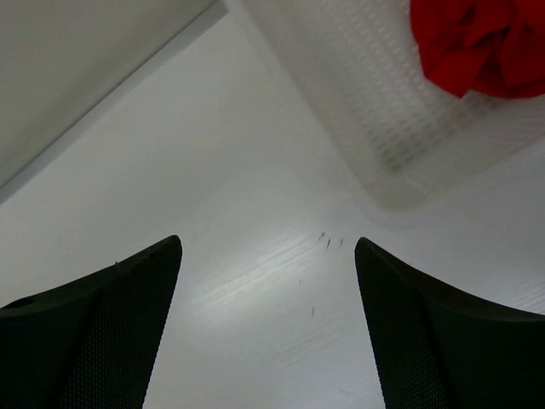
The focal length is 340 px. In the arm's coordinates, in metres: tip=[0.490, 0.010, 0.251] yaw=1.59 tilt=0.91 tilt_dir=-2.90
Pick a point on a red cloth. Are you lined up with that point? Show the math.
Red cloth: at (483, 46)
Where the gripper would land if lowered vertically: (333, 220)
Gap right in the picture: about 0.138 m
Gap up in the picture: about 0.158 m
Picture right, in the arm's axes = (cos(yaw), sin(yaw)) = (cos(1.59), sin(1.59)) = (-0.019, 1.000)
Picture up, in the arm's axes = (-sin(yaw), cos(yaw)) = (-1.000, -0.019)
Move = gap right * picture right + gap up * picture up = 0.138 * (-0.019, 1.000) + 0.158 * (-1.000, -0.019) = (-0.161, 0.135) m
Target = tip + move = (0.490, 0.010) + (-0.161, 0.135) = (0.329, 0.145) m
Distance to move = sqrt((-0.161)^2 + 0.135^2) = 0.210 m
Lined up (within 0.02 m)? 0.210 >= 0.02, so no
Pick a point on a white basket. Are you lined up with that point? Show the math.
White basket: at (413, 141)
Where the gripper would land if lowered vertically: (333, 220)
Gap right in the picture: about 0.084 m
Gap up in the picture: about 0.085 m
Picture right, in the arm's axes = (cos(yaw), sin(yaw)) = (cos(1.59), sin(1.59)) = (-0.019, 1.000)
Picture up, in the arm's axes = (-sin(yaw), cos(yaw)) = (-1.000, -0.019)
Move = gap right * picture right + gap up * picture up = 0.084 * (-0.019, 1.000) + 0.085 * (-1.000, -0.019) = (-0.087, 0.082) m
Target = tip + move = (0.490, 0.010) + (-0.087, 0.082) = (0.403, 0.092) m
Distance to move = sqrt((-0.087)^2 + 0.082^2) = 0.120 m
Lined up (within 0.02 m)? 0.120 >= 0.02, so no
